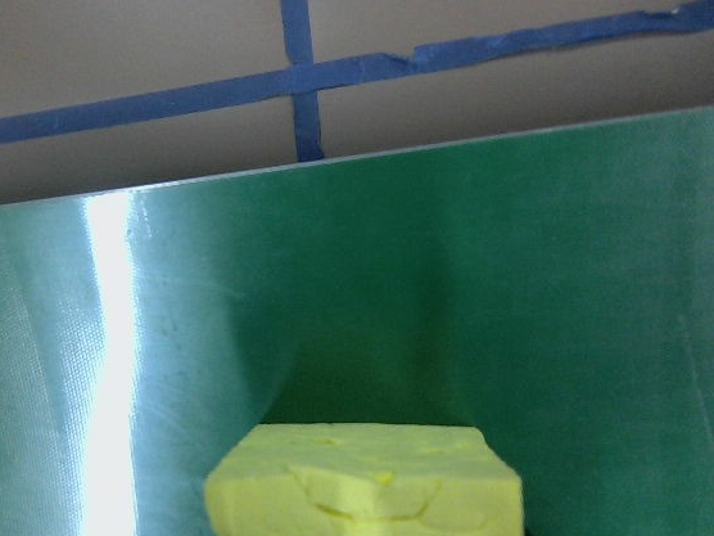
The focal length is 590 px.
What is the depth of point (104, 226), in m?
0.169
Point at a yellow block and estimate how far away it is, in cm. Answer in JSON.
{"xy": [366, 522], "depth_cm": 12.0}
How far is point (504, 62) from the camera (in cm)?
21.2
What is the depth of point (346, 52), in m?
0.219
